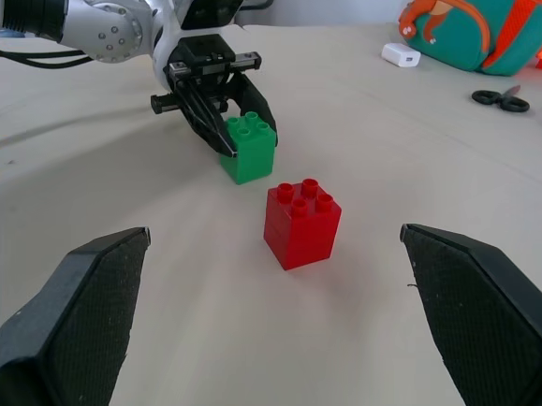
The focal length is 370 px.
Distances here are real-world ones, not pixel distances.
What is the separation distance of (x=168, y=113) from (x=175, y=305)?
0.235m

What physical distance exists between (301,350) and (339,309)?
0.032m

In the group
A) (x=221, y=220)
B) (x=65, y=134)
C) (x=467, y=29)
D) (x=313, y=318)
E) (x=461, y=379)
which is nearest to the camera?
(x=461, y=379)

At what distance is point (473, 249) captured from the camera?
3.01 inches

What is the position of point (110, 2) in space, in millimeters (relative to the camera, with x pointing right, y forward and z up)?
(-126, 288, 158)

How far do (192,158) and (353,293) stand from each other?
0.171 metres

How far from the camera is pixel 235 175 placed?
0.902 feet

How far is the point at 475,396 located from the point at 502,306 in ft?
0.067

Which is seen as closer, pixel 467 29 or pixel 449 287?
pixel 449 287

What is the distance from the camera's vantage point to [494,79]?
0.563m

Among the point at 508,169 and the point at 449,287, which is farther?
the point at 508,169

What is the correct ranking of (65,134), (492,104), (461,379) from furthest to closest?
(492,104)
(65,134)
(461,379)

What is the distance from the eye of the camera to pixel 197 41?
289 mm

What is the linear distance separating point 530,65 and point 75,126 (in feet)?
2.292

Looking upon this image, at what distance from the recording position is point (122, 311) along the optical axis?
8.1cm

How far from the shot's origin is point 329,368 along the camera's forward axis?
6.49 inches

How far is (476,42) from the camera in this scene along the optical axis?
1.855 ft

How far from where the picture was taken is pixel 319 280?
0.209 meters

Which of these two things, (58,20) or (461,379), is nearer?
(461,379)

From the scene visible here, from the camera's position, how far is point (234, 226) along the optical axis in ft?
0.787

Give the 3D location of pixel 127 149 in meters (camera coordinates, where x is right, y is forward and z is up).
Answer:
(-0.119, 0.306, 0.045)

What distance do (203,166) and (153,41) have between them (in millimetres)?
117

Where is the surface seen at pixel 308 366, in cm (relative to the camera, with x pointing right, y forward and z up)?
(1.7, 16.5, -7.3)
